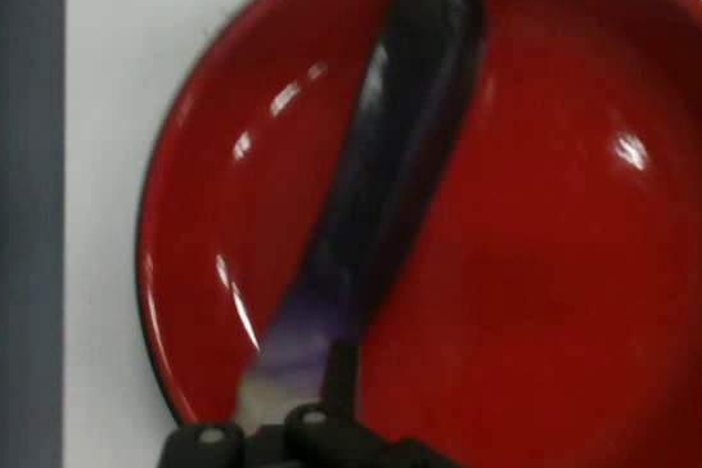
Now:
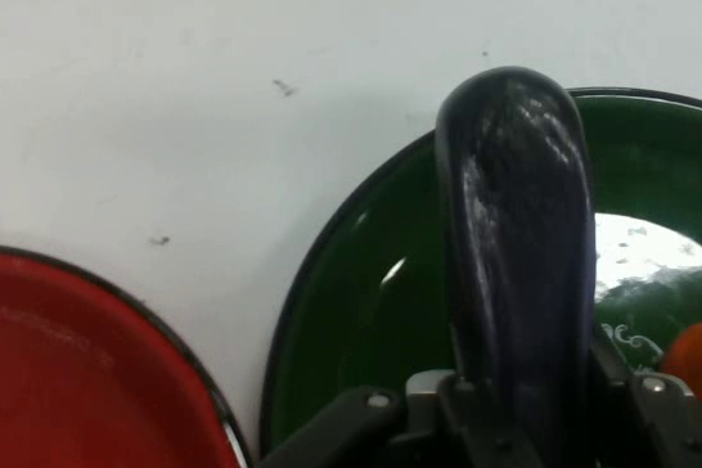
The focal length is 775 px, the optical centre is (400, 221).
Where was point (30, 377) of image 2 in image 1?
[505, 39]
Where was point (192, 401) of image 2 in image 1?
[695, 19]
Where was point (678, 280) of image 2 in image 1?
out of view
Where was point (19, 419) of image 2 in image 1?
[501, 75]
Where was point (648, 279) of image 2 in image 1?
out of view
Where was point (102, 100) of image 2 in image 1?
out of view
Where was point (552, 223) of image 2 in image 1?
out of view
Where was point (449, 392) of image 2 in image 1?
on the gripper
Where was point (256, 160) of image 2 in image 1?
out of view
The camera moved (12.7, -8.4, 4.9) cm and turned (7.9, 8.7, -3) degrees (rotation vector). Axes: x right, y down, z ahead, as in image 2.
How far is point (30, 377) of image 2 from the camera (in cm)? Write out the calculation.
Same point in image 1: (505, 39)
Lens distortion: small
With the camera's turn undone = (505, 39) rotated by (-7.9, -8.7, 3) degrees = (392, 153)
Parallax in x = 392 - 30 = 362 px
Pixels from centre = 392 - 400 = -8 px
Depth = (focal length * move right - pixels from centre * move ahead) / parallax = (775 * 12.7 - (-8) * 4.9) / 362 = (9842.5 - (-39.2)) / 362 = 9881.7 / 362 = 27.3 cm
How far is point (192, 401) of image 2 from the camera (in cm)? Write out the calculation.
Same point in image 1: (695, 19)
Lens distortion: small
With the camera's turn undone = (695, 19) rotated by (-7.9, -8.7, 3) degrees = (568, 148)
Parallax in x = 568 - 192 = 376 px
Pixels from centre = 568 - 400 = 168 px
Depth = (focal length * move right - pixels from centre * move ahead) / parallax = (775 * 12.7 - 168 * 4.9) / 376 = (9842.5 - 823.2) / 376 = 9019.3 / 376 = 24.0 cm
